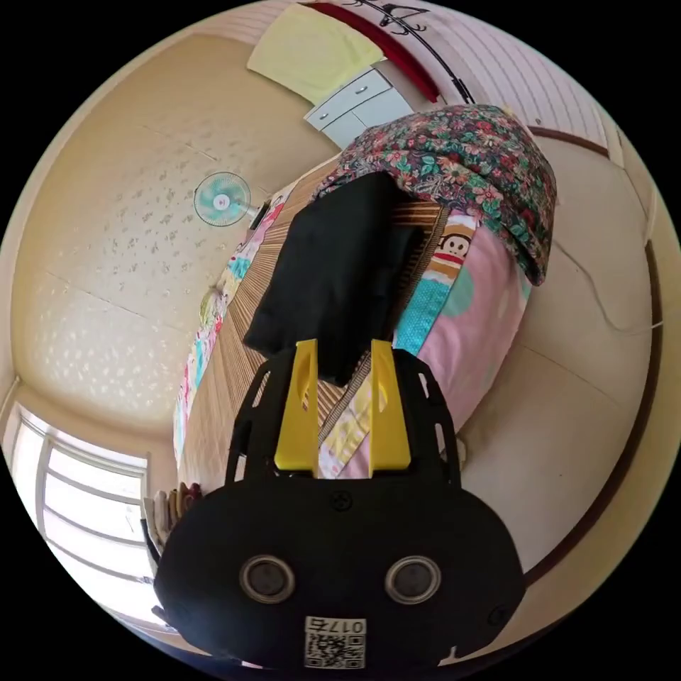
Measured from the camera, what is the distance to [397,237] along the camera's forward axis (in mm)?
222

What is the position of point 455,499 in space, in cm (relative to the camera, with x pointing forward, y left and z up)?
(4.1, -3.4, -4.4)

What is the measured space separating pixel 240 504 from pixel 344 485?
0.099 feet

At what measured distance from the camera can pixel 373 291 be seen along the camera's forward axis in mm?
226

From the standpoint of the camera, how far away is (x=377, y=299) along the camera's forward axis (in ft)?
0.742

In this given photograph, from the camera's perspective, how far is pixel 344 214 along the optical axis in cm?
26.5

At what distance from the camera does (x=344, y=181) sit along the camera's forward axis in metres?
0.305

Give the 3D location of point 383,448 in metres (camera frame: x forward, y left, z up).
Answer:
(0.063, -0.016, -0.036)

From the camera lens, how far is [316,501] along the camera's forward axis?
1.71 inches

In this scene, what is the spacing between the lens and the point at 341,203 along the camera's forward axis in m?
0.277

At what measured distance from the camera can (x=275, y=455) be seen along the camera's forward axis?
60 mm

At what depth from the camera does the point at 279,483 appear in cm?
4.7

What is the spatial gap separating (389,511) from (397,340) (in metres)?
0.189

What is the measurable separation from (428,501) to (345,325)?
196mm

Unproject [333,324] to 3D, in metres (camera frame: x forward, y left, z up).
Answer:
(0.231, 0.005, 0.025)

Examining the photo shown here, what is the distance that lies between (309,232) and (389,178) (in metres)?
0.169

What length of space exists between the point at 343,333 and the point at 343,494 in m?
0.188

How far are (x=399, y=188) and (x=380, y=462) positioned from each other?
1.133 feet
